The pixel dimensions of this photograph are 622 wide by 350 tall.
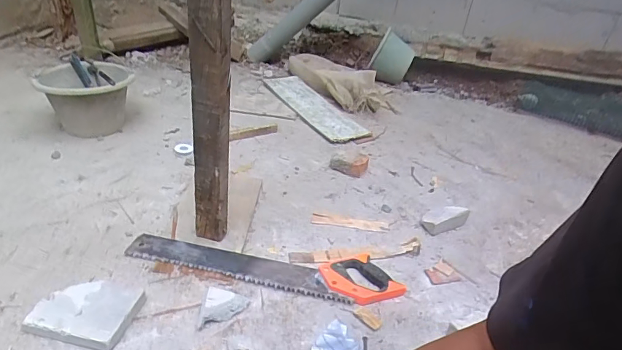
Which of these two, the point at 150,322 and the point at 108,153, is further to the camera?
the point at 108,153

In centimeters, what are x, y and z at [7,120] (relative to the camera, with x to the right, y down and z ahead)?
(-89.1, -16.0, 125.7)

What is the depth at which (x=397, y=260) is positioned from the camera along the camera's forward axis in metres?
0.931

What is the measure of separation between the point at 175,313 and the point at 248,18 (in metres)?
1.709

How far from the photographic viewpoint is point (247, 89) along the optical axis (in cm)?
163.0

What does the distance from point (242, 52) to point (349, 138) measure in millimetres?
779

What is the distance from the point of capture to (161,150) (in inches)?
47.85

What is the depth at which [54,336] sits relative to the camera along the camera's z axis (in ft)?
2.262

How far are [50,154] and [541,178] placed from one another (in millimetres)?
1406

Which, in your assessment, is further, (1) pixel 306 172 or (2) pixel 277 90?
(2) pixel 277 90

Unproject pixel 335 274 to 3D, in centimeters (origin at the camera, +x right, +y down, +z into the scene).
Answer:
(4.9, 19.9, 85.2)

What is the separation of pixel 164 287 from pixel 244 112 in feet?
2.646

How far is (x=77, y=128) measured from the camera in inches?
49.50

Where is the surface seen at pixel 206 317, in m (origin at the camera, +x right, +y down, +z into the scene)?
(-0.181, 0.247, 0.739)

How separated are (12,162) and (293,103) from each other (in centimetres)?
86.1

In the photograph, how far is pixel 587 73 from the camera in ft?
6.123

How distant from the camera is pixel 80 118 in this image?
122.9cm

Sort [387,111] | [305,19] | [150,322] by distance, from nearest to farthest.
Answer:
1. [150,322]
2. [387,111]
3. [305,19]

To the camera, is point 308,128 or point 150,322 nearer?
point 150,322

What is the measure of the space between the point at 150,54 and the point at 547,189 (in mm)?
1584

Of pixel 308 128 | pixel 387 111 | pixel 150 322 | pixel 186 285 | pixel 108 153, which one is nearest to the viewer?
pixel 150 322

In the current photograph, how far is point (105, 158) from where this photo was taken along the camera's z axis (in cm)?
114.2

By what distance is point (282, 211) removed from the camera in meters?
1.040
